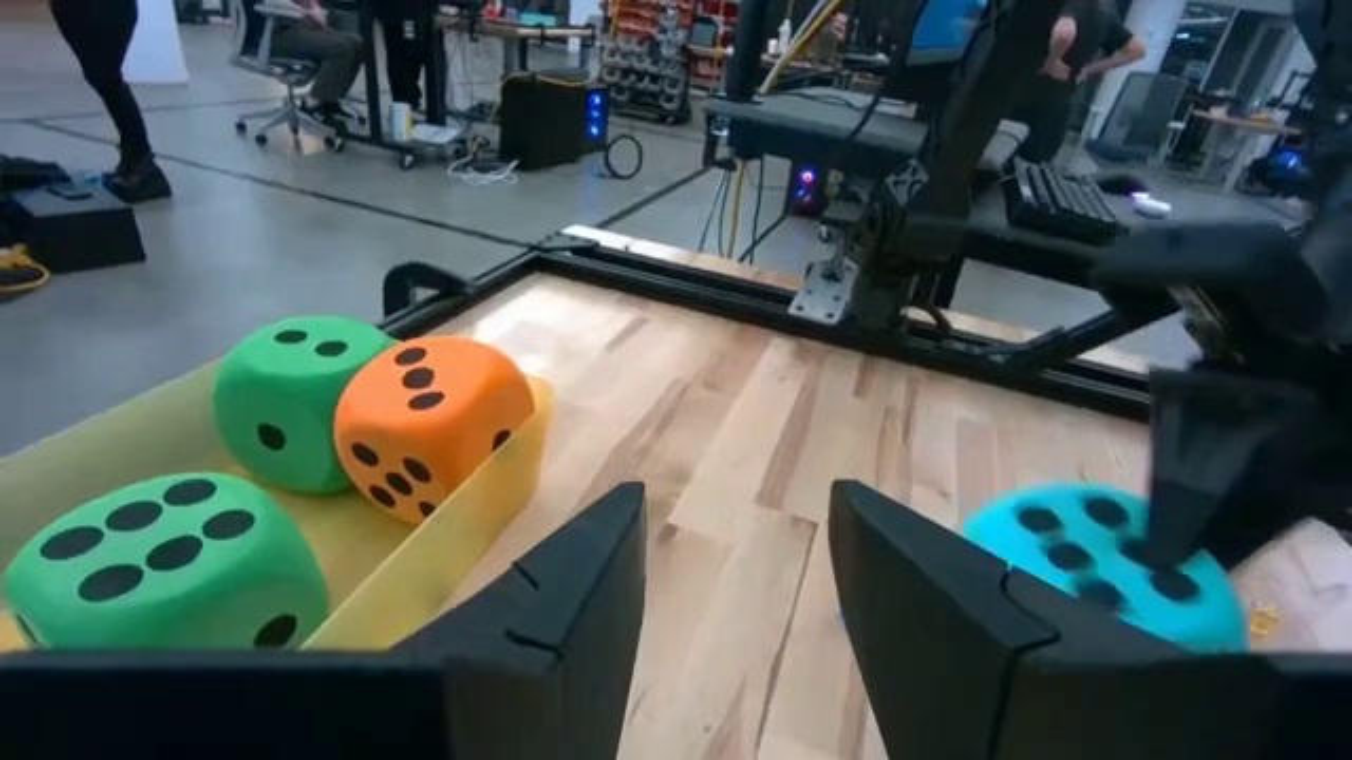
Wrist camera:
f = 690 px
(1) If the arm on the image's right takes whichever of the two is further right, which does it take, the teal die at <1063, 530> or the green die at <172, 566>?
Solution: the teal die
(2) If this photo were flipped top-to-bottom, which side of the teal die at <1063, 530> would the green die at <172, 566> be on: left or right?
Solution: left
